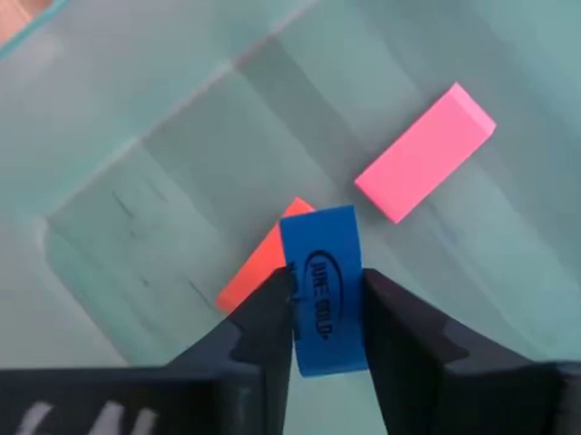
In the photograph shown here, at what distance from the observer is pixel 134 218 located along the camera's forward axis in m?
0.15

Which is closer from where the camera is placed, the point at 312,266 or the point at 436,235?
the point at 312,266

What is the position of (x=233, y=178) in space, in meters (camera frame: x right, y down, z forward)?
(-0.021, -0.014, 0.144)

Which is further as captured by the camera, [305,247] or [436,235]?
[436,235]

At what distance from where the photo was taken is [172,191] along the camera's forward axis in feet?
0.47

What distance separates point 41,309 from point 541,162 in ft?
0.64

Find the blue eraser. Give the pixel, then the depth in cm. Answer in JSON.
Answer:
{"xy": [322, 290], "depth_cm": 10.1}

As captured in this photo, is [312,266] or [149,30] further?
[149,30]

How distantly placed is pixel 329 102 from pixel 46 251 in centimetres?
11.9

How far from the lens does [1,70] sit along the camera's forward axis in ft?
0.47

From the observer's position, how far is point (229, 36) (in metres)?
0.14

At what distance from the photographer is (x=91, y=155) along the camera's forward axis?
144 millimetres

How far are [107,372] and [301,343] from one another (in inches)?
2.81

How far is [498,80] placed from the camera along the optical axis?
138mm

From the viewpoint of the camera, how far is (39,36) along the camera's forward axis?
0.14m

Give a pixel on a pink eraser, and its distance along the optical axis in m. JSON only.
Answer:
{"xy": [425, 154], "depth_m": 0.134}

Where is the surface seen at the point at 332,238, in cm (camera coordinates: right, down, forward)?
(1.1, 0.5, 10.0)

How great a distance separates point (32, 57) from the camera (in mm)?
142

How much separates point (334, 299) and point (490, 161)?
0.08m
